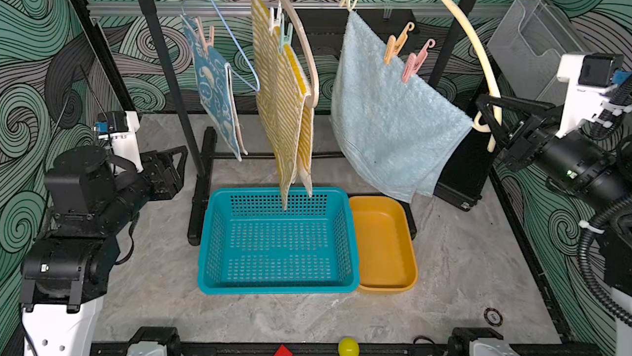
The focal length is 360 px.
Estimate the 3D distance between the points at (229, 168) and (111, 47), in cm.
51.2
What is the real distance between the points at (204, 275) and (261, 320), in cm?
17.3
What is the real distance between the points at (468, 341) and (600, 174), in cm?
42.3
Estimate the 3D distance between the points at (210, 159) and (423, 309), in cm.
68.6
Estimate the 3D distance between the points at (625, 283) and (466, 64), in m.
0.920
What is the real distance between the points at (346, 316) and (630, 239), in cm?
60.2
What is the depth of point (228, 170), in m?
1.090
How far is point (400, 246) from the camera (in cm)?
91.9
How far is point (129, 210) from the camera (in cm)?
48.3
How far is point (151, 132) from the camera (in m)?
1.185
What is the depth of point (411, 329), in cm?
80.4
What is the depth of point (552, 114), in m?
0.418
